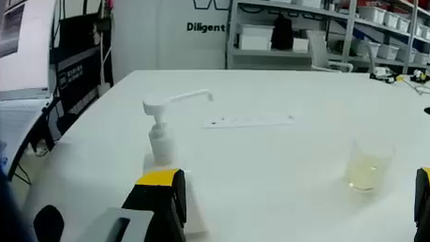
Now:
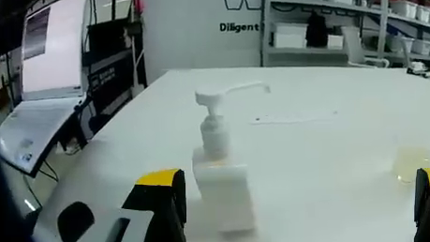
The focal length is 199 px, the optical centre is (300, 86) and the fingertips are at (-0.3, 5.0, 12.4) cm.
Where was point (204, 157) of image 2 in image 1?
[153, 162]
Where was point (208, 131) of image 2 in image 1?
[155, 139]
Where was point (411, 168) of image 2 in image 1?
[363, 175]
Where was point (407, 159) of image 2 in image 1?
[359, 166]
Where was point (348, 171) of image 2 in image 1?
[301, 176]
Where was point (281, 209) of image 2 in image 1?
[231, 213]
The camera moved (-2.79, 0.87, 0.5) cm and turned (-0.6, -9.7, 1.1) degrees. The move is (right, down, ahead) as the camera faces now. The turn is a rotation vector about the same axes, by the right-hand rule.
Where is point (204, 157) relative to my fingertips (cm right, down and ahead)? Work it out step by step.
Same point in image 1: (153, 162)
Lens distortion: too large to triangulate
Depth ≈ 18.0 cm
Right of the camera ≈ -9.9 cm
Down from the camera ≈ 7.4 cm
From the fingertips = (right, down, depth) - fingertips = (-9.9, 7.4, 18.0) - (-0.3, 5.0, 12.4) = (-9.6, 2.4, 5.6) cm
Is that point where the fingertips would close? no
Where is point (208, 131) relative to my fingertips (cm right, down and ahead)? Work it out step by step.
Same point in image 1: (155, 139)
Lens distortion: too large to triangulate
Depth ≈ 17.6 cm
Right of the camera ≈ -9.0 cm
Down from the camera ≈ 4.5 cm
From the fingertips = (right, down, depth) - fingertips = (-9.0, 4.5, 17.6) - (-0.3, 5.0, 12.4) = (-8.7, -0.5, 5.2) cm
Is that point where the fingertips would close? no
